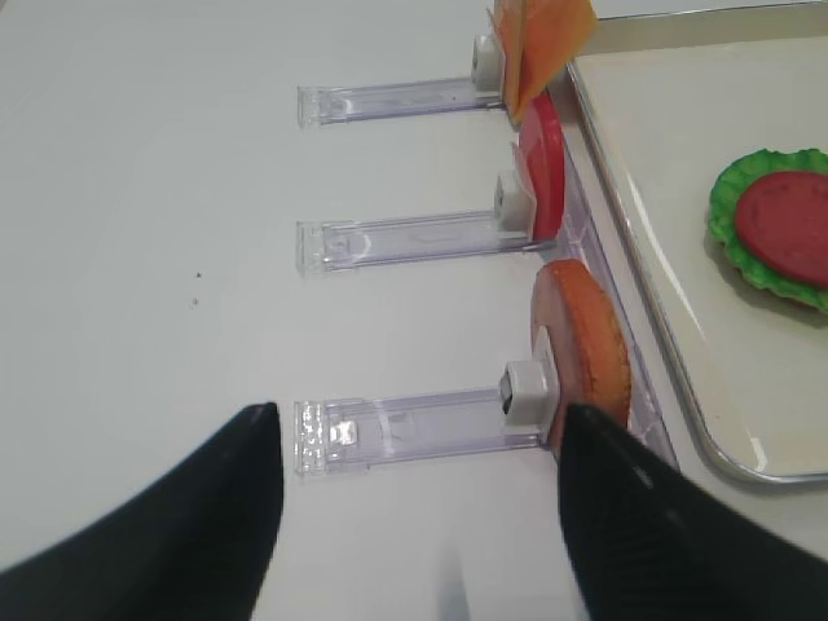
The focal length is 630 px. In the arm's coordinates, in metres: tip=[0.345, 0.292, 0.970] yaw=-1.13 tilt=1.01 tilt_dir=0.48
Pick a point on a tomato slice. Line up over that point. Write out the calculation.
Tomato slice: at (783, 207)
Spot straight below the gripper: (449, 609)
Offset right in the picture ≈ 0.206 m
Offset up in the picture ≈ 0.206 m
Picture right, in the arm's axes = (cos(yaw), sin(yaw)) = (cos(-1.13), sin(-1.13)) = (0.427, -0.904)
Picture up, in the arm's axes = (-sin(yaw), cos(yaw)) = (0.904, 0.427)
Move = offset right × picture right + offset up × picture up = 0.206 × (0.427, -0.904) + 0.206 × (0.904, 0.427) = (0.274, -0.098) m
Goal = tip + move = (0.345, 0.292) + (0.274, -0.098) = (0.619, 0.194) m
Distance to move = √(0.274² + (-0.098)²) = 0.291 m
Lined up to begin with (within 0.02 m)? 0.291 ≥ 0.02, so no
